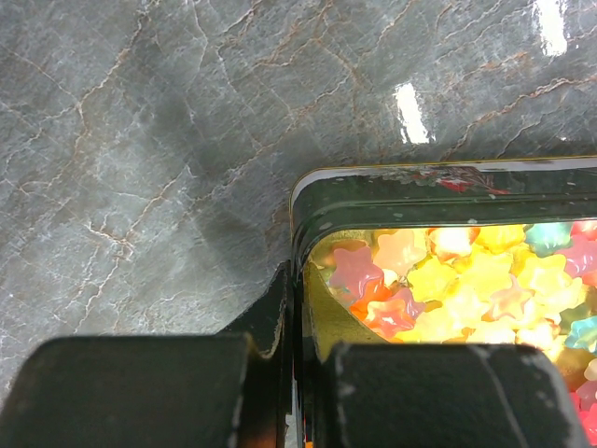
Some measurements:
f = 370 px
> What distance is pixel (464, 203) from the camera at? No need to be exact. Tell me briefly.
The depth at pixel (464, 203) is 12 centimeters.
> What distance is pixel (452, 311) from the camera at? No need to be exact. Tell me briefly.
The depth at pixel (452, 311) is 17 centimeters.
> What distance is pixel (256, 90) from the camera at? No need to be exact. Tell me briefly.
The depth at pixel (256, 90) is 14 centimeters.
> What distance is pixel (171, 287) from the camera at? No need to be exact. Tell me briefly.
The depth at pixel (171, 287) is 16 centimeters.
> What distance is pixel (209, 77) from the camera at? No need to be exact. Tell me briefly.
The depth at pixel (209, 77) is 14 centimeters.
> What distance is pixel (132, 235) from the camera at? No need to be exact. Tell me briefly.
The depth at pixel (132, 235) is 15 centimeters.
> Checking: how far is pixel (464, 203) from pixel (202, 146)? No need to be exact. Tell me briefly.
The Euclidean distance from pixel (464, 203) to pixel (202, 146) measures 10 centimeters.
